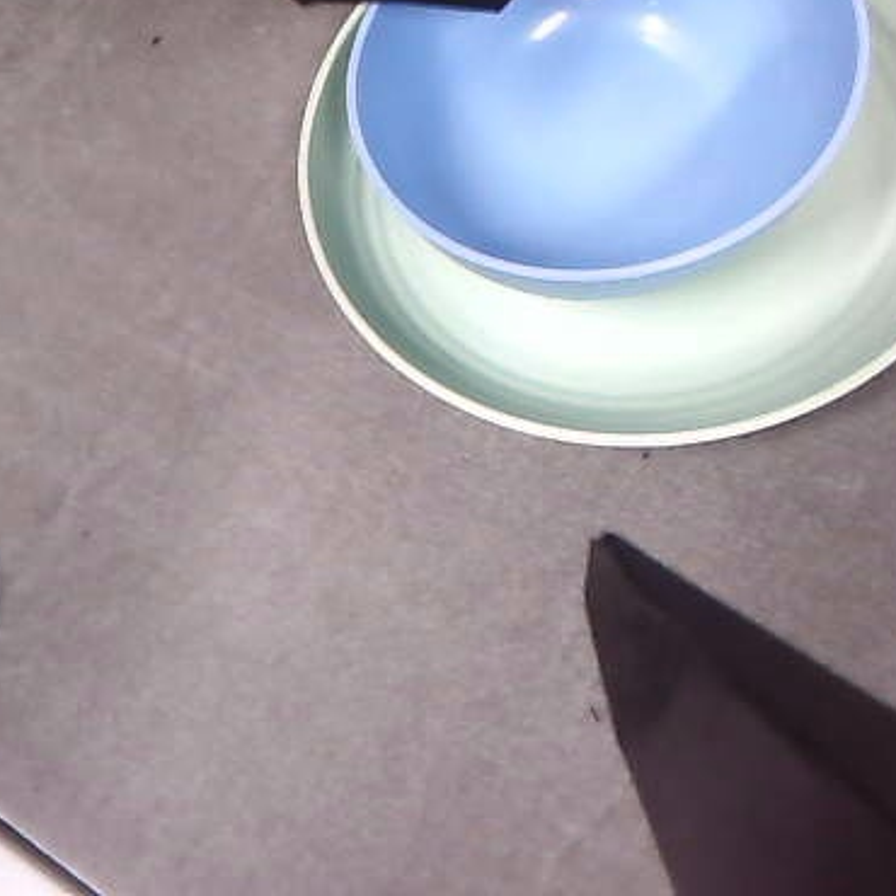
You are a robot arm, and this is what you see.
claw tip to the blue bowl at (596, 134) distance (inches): 11
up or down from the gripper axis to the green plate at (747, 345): down
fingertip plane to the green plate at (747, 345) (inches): 7
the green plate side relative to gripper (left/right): right
